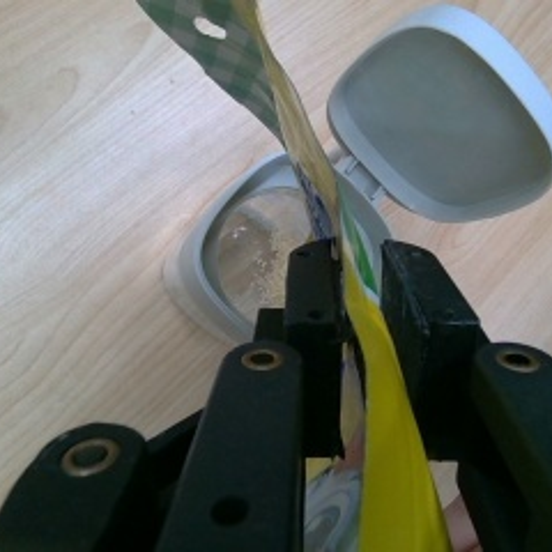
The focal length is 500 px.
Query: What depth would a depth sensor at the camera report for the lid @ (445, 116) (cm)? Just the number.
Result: 16.2
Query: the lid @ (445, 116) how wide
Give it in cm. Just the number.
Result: 7.1
